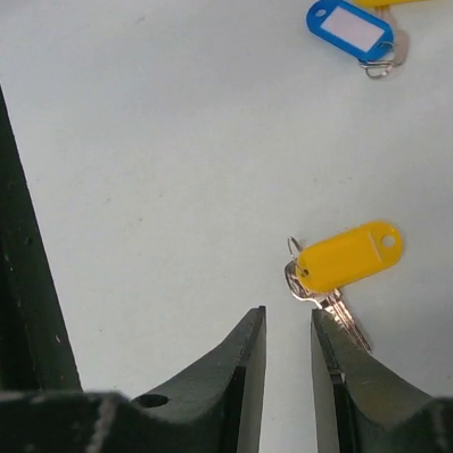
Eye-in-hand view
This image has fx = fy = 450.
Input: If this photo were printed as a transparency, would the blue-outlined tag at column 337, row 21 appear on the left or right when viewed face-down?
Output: left
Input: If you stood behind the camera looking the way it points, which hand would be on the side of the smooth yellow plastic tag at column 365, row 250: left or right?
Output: right
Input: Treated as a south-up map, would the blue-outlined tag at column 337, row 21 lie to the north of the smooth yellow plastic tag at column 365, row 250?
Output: no
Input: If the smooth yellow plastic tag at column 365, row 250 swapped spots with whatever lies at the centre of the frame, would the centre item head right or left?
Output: right
